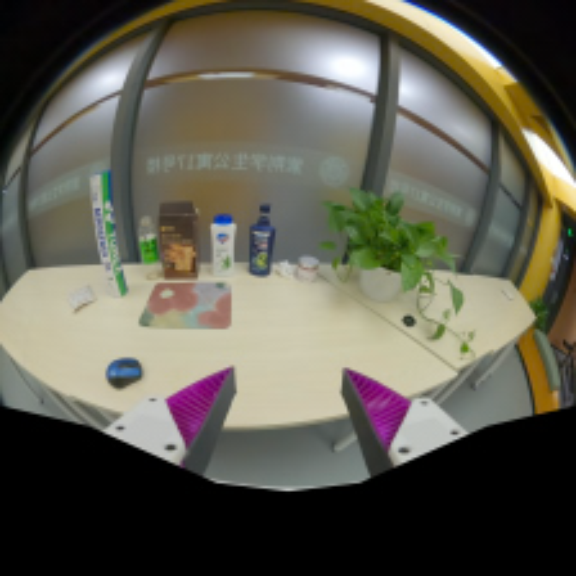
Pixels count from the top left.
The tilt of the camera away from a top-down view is 57°.
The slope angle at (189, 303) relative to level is 1°.
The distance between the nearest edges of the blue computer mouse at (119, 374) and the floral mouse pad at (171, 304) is 13.0 cm.
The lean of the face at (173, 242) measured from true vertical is 0°.
